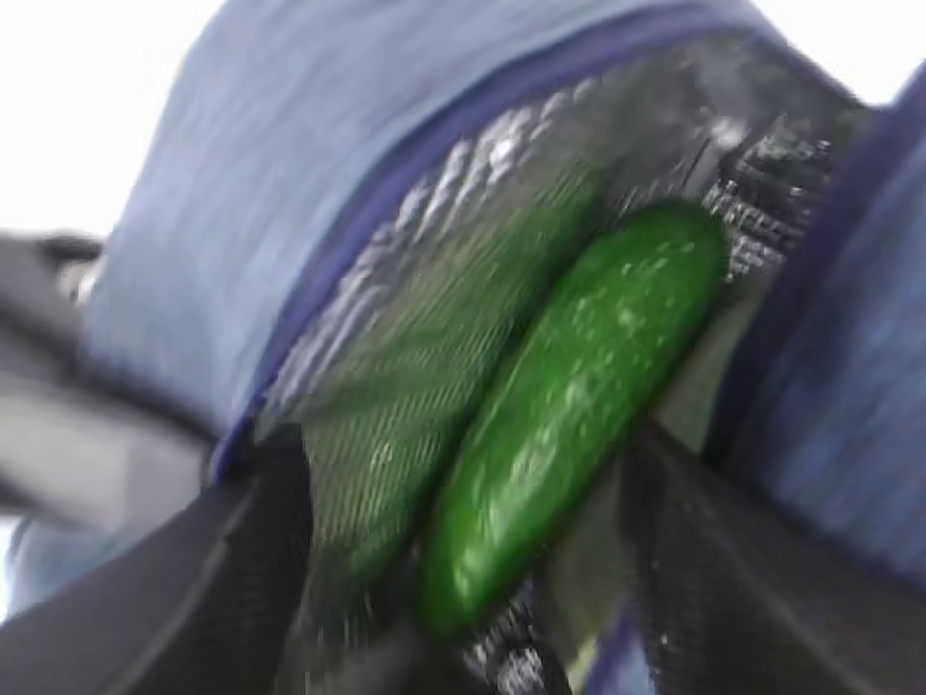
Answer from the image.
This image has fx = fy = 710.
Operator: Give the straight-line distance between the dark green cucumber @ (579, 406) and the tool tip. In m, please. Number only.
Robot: 0.025
